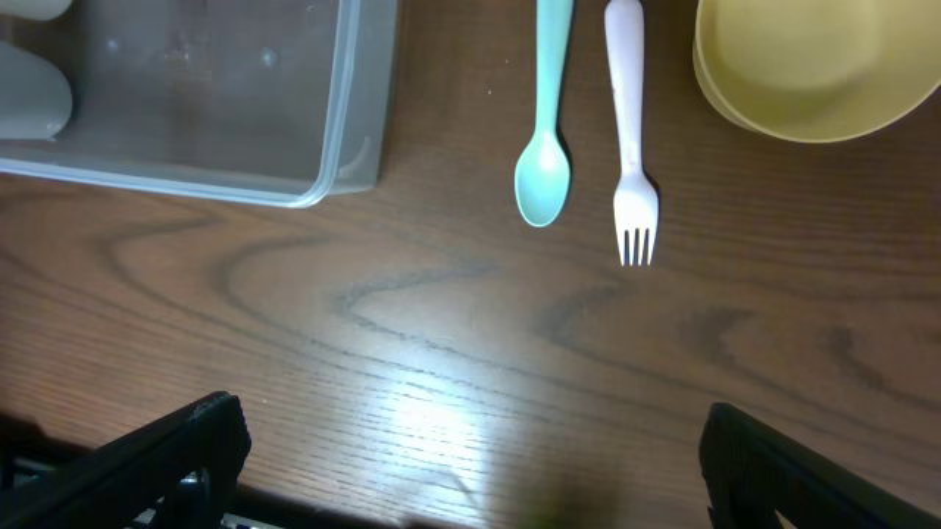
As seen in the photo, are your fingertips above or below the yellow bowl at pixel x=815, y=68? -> Below
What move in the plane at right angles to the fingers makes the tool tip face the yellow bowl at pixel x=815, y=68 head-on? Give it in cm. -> 19.6 cm to the right, 6.0 cm up
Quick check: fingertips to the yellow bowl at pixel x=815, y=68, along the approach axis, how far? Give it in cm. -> About 21.8 cm
